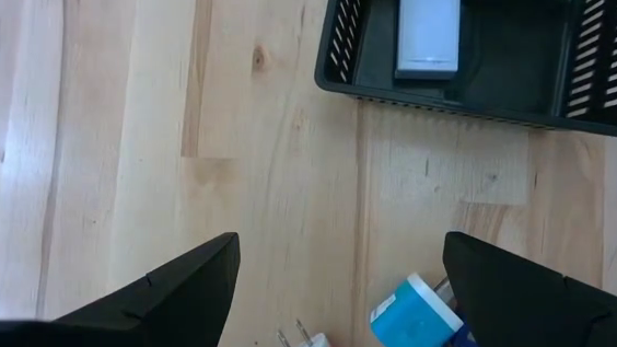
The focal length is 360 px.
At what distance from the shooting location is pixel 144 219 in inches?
9.35

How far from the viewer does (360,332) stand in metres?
0.215

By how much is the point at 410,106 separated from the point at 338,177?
64mm

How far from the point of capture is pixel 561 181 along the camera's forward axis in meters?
0.209

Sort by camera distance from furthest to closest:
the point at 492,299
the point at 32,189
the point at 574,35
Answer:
the point at 32,189
the point at 574,35
the point at 492,299

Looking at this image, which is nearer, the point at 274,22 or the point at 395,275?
the point at 395,275

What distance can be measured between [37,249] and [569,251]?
0.345 meters

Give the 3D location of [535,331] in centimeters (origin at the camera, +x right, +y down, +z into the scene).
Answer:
(4.5, 3.1, 6.8)

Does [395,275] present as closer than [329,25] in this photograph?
No

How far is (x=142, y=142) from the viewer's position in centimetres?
24.3

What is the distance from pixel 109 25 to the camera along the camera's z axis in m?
0.253

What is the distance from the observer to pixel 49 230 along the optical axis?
24.5 centimetres

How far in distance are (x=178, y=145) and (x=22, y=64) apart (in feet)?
0.446

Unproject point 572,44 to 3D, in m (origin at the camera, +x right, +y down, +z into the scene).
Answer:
(0.158, -0.077, 0.210)

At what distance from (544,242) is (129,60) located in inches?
11.59

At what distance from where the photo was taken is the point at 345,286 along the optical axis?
0.218 m

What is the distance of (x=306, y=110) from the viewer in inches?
9.10

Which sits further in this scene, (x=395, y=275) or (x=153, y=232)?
(x=153, y=232)

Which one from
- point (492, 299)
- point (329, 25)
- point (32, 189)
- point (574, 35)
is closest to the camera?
point (492, 299)

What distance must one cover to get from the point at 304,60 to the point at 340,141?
0.059 metres

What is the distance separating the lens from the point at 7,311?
0.243 m

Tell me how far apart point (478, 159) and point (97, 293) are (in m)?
0.263

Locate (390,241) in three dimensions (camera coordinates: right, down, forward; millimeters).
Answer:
(50, 42, 217)
